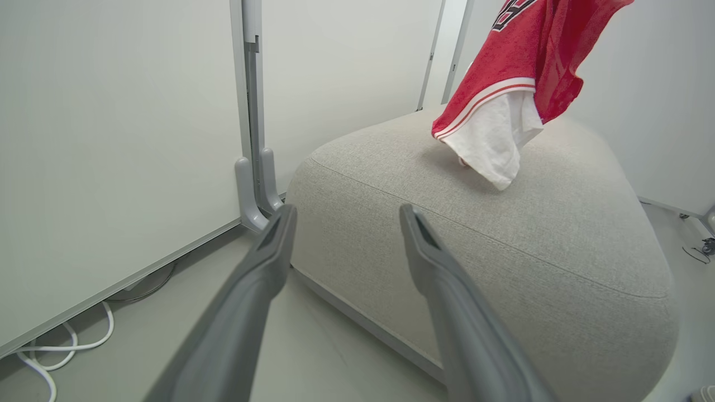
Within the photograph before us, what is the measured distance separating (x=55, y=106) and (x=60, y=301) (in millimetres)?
317

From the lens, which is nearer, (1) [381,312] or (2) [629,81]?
(1) [381,312]

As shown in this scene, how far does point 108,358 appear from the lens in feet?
1.486

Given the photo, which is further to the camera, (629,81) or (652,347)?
(629,81)

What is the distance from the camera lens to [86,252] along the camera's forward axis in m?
0.436

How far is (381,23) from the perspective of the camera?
914 millimetres

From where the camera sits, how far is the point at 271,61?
0.620m

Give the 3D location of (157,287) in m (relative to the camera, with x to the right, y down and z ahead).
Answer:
(-0.436, 0.211, 0.586)

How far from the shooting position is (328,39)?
2.438 ft

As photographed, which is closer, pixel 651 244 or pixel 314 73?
pixel 651 244

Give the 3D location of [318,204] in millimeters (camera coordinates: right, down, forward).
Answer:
(-60, 19, 436)

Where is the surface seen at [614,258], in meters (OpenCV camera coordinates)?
(0.277, 0.072, 0.282)

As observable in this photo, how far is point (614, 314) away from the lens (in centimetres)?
25.6

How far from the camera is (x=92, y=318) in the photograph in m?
0.505

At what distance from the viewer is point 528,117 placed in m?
0.344

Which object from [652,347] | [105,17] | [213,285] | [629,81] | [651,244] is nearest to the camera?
[652,347]

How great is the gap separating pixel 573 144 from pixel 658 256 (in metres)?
0.358

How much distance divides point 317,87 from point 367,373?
27.65 inches

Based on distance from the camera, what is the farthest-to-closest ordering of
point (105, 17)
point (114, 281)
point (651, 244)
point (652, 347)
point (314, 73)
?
point (314, 73) > point (114, 281) > point (105, 17) > point (651, 244) > point (652, 347)

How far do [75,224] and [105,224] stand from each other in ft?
0.134

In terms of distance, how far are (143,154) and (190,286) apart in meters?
0.313

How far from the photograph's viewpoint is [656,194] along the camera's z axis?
3.357ft
